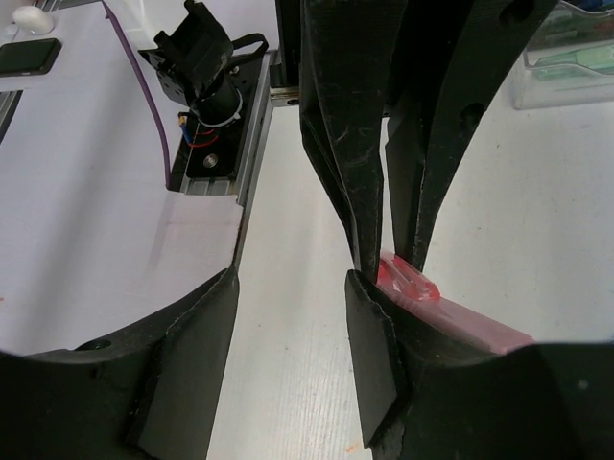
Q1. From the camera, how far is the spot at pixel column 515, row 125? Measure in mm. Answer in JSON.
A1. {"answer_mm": 391}

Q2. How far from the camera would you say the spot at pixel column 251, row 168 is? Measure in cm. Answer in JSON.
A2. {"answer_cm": 46.3}

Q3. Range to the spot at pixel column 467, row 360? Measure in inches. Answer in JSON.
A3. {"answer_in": 2.5}

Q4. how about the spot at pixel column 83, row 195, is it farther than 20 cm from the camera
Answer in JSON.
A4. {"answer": true}

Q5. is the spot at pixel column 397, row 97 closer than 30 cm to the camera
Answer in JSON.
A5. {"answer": true}

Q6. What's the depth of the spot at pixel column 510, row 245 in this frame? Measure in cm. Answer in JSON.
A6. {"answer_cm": 34.7}

